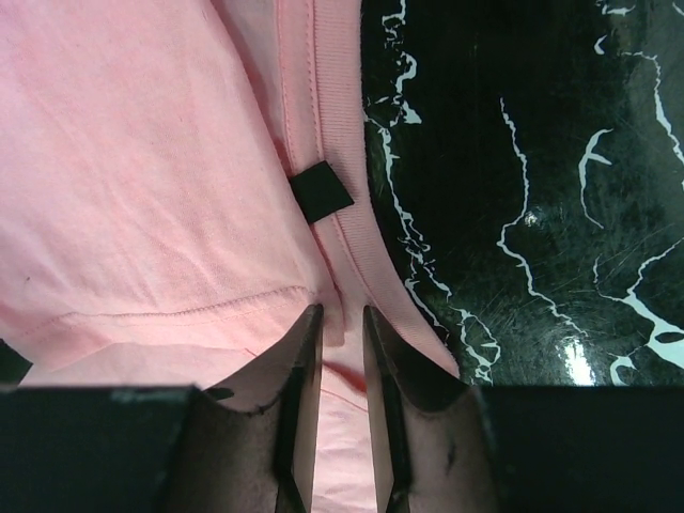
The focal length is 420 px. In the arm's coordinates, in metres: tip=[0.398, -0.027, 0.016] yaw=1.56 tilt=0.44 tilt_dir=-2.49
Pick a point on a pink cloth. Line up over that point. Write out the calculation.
Pink cloth: at (162, 257)
Going straight down, the gripper lands at: (342, 313)
Error right in the picture ≈ -0.066 m
Error up in the picture ≈ 0.016 m
Picture right, in the arm's axes = (cos(yaw), sin(yaw)) = (cos(1.56), sin(1.56)) = (0.011, 1.000)
Picture up, in the arm's axes = (-sin(yaw), cos(yaw)) = (-1.000, 0.011)
Move = error right · picture right + error up · picture up = -0.066 · (0.011, 1.000) + 0.016 · (-1.000, 0.011) = (-0.017, -0.066) m
New position = tip + move = (0.398, -0.027) + (-0.017, -0.066) = (0.381, -0.093) m
Length of the move = √((-0.017)² + (-0.066)²) = 0.068 m
Lined up before the move (within 0.02 m)? 0.068 ≥ 0.02, so no
